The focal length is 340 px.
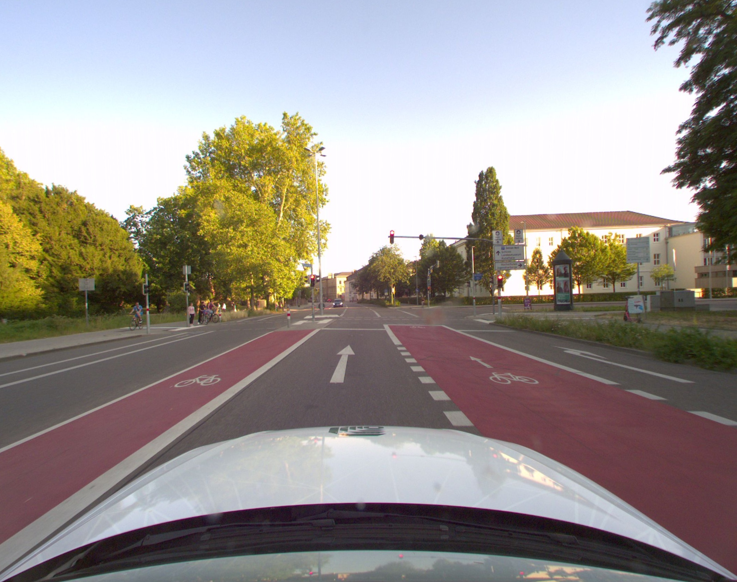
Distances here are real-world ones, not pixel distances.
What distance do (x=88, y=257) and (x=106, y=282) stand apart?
4.27m

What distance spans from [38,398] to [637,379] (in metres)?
10.8

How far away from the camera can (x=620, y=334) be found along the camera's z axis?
35.1 feet

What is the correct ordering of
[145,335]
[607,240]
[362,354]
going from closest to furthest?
[362,354] < [145,335] < [607,240]

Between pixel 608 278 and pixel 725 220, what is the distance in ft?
147

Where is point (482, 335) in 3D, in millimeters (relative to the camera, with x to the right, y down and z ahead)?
(4739, 1853, 14288)

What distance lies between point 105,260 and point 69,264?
3372mm

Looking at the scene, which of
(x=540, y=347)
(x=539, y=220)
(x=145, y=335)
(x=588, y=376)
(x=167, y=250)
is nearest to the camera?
(x=588, y=376)

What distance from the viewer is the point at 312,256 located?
171 ft

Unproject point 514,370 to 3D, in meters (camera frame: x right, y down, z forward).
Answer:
(2.98, 1.62, 7.03)

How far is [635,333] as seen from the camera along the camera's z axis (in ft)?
34.2

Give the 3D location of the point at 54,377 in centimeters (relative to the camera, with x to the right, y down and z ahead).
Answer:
(-737, 200, 746)

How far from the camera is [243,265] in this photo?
118 feet

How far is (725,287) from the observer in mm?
48301

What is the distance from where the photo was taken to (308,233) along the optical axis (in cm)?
4877

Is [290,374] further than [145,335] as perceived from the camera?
No

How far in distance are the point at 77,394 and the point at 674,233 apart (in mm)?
87507

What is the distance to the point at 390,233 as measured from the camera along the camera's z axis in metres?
22.0

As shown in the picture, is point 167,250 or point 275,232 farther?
point 167,250

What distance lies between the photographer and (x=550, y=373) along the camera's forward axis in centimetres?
687

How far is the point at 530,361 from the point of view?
8286 mm

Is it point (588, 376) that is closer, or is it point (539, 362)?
point (588, 376)

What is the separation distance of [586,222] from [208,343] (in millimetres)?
74388
